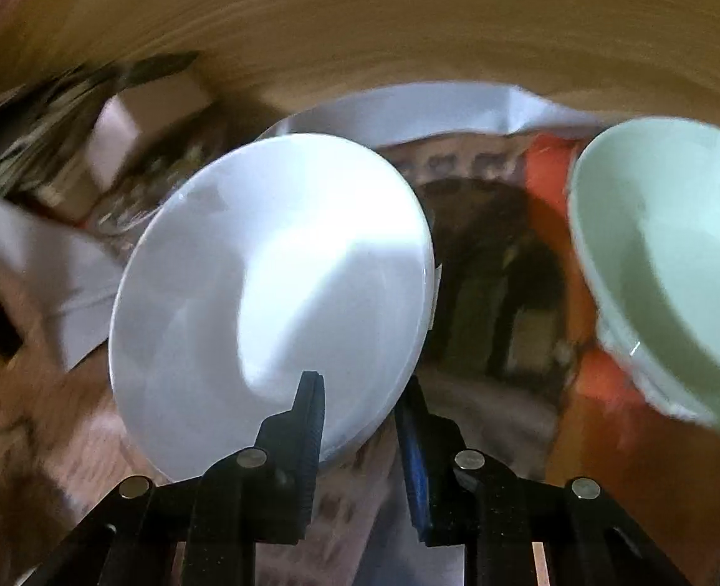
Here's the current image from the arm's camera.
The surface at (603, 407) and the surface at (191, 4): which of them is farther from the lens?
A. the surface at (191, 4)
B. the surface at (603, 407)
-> A.
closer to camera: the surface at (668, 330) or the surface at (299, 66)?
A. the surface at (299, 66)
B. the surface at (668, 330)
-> B.
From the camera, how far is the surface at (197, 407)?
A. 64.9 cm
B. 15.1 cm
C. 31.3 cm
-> B.
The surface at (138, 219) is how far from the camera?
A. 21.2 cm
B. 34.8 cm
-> A.
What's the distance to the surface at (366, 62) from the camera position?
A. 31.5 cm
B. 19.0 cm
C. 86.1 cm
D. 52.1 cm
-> B.
